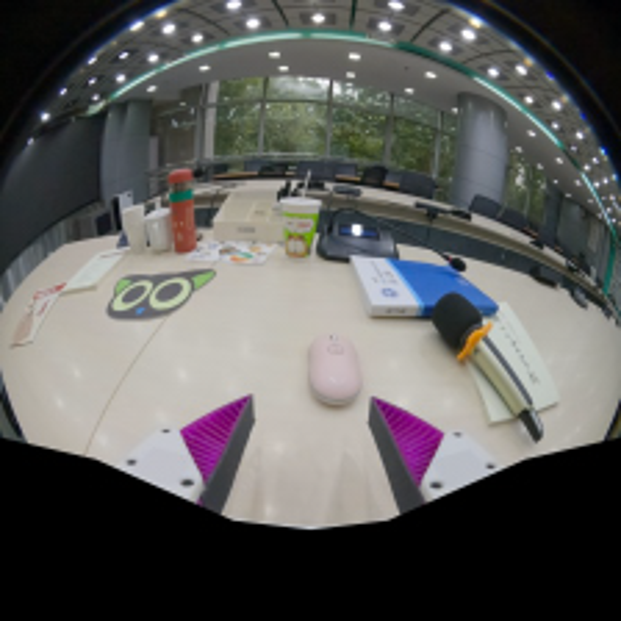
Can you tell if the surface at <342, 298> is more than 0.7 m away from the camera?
No.
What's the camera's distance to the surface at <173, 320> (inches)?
13.4 in.
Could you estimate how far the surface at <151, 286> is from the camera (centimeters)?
41.8 cm.
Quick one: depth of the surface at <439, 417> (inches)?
9.2 in.
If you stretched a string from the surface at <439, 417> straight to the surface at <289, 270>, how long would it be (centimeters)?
39.3 cm.
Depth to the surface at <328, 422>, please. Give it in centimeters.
23.1 cm.
